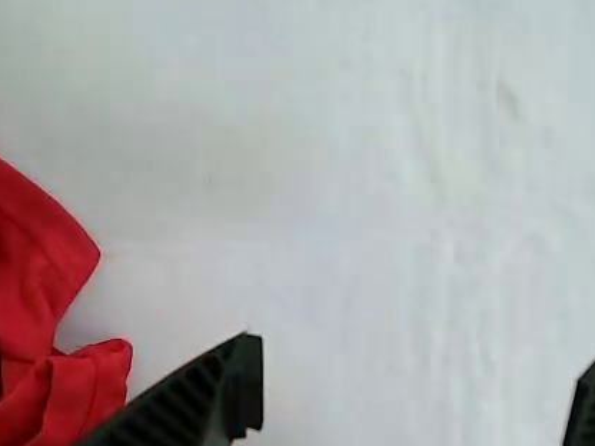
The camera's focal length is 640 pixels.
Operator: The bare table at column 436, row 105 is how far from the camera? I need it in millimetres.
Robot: 214 mm
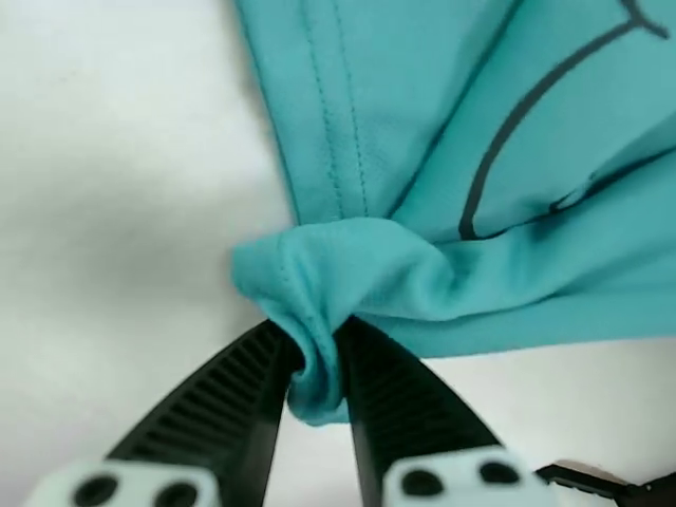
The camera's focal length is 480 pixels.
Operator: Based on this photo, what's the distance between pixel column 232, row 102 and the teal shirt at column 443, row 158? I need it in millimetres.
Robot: 54 mm
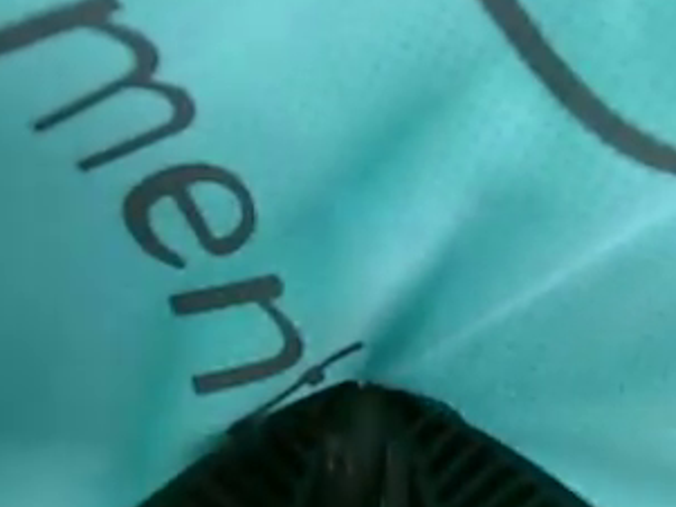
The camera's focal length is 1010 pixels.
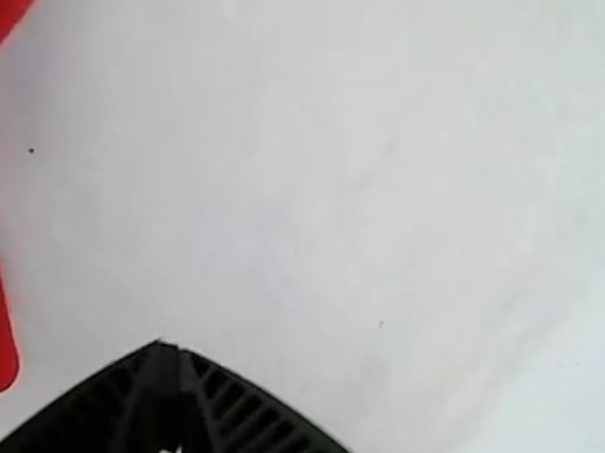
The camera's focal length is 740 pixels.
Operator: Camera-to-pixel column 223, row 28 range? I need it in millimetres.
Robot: 137 mm
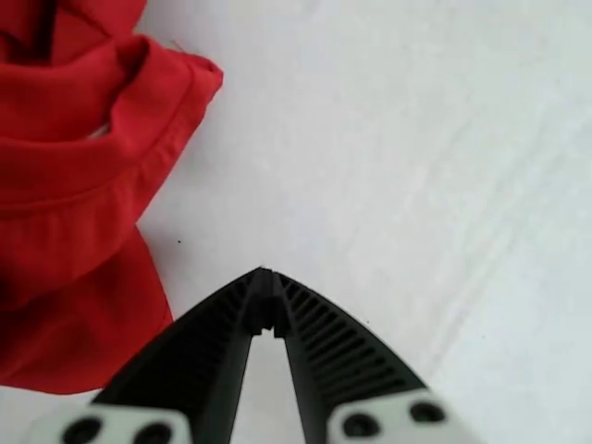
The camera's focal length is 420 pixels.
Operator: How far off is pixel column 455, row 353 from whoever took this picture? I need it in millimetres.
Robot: 186 mm
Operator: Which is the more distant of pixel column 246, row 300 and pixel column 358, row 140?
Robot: Pixel column 358, row 140
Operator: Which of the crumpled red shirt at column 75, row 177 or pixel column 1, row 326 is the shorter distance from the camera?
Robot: The crumpled red shirt at column 75, row 177
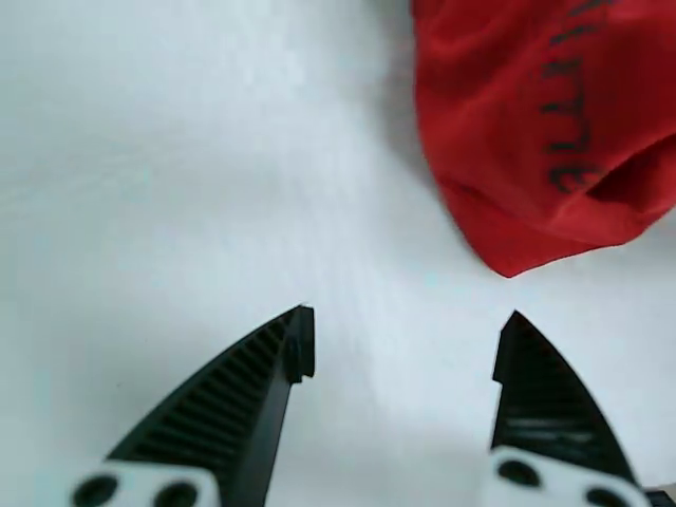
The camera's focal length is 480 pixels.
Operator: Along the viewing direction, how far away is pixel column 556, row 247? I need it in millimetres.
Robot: 195 mm
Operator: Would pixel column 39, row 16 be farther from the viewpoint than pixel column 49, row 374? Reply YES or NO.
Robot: NO
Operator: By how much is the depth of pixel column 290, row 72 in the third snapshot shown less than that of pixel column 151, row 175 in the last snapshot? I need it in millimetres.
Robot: 101 mm
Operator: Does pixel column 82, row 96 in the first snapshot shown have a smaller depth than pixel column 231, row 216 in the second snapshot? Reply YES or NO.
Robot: NO
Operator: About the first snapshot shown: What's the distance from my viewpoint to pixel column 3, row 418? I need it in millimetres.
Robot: 203 mm
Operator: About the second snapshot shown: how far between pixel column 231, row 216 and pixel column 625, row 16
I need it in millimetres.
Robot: 107 mm
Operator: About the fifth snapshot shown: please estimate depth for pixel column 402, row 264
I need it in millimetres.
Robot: 167 mm
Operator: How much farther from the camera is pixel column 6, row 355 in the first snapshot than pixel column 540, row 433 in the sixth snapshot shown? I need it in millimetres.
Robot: 140 mm
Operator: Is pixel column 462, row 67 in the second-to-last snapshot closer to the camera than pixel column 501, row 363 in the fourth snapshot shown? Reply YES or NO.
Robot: YES
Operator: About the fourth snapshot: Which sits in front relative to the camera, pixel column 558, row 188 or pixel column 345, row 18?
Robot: Pixel column 345, row 18
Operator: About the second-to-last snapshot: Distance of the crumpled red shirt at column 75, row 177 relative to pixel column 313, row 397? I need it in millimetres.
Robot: 74 mm
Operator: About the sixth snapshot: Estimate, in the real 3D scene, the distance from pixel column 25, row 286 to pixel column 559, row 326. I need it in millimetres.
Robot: 251 mm
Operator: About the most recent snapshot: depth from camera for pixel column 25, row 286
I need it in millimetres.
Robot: 232 mm
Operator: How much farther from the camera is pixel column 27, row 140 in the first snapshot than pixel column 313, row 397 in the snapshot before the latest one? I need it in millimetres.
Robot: 154 mm
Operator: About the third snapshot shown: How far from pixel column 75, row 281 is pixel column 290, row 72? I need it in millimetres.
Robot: 36 mm
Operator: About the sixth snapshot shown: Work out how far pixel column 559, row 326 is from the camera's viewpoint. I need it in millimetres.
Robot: 212 mm
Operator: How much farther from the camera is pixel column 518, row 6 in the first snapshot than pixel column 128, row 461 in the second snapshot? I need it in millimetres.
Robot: 129 mm
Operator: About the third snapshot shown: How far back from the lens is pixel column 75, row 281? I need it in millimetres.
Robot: 121 mm
